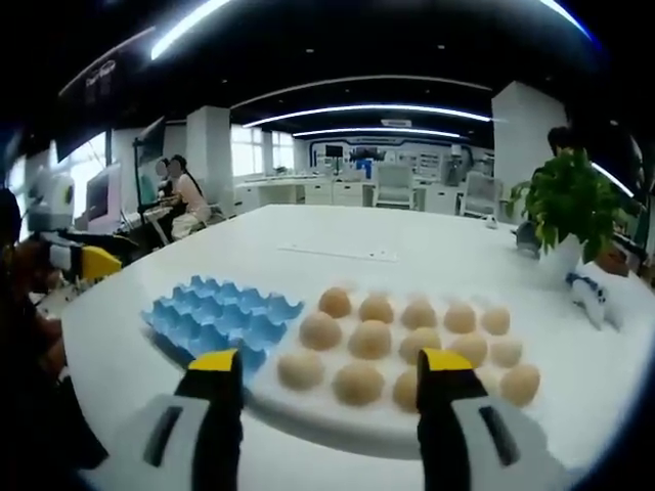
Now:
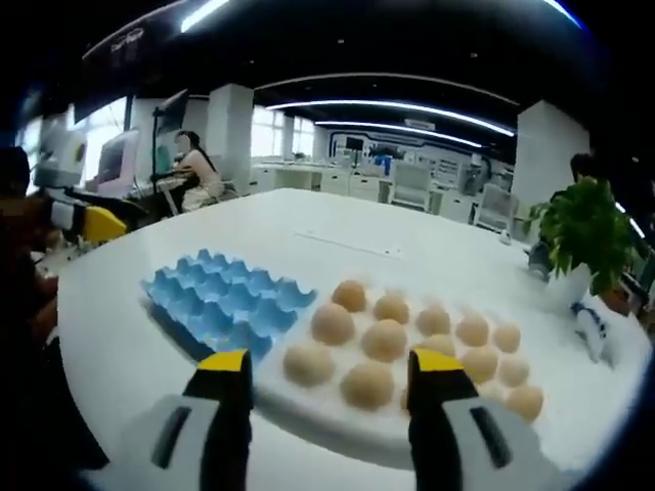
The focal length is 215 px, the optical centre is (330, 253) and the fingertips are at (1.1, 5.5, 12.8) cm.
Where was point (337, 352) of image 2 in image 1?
[326, 356]
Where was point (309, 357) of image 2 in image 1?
[300, 363]
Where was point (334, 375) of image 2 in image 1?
[324, 378]
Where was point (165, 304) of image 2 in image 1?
[165, 331]
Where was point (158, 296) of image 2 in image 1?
[158, 324]
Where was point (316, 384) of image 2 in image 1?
[308, 387]
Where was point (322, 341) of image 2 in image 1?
[312, 347]
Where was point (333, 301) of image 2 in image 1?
[319, 309]
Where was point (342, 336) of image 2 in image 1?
[330, 340]
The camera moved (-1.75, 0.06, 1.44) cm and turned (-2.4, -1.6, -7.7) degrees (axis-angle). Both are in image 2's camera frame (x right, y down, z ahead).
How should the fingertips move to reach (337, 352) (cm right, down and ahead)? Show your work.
In image 1: (326, 356)
Lens distortion: too large to triangulate
Depth by eye ≈ 18.0 cm
Right of the camera ≈ 0.6 cm
Down from the camera ≈ 9.0 cm
From the fingertips = (right, down, depth) − fingertips = (0.6, 9.0, 18.0) − (1.1, 5.5, 12.8) = (-0.5, 3.5, 5.2) cm
If I closed now, would that point be between the fingertips? no
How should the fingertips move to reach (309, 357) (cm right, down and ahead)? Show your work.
In image 1: (300, 363)
Lens distortion: too large to triangulate
Depth by eye ≈ 15.9 cm
Right of the camera ≈ -1.7 cm
Down from the camera ≈ 8.4 cm
From the fingertips = (right, down, depth) − fingertips = (-1.7, 8.4, 15.9) − (1.1, 5.5, 12.8) = (-2.8, 2.9, 3.1) cm
If I closed now, would that point be between the fingertips? no
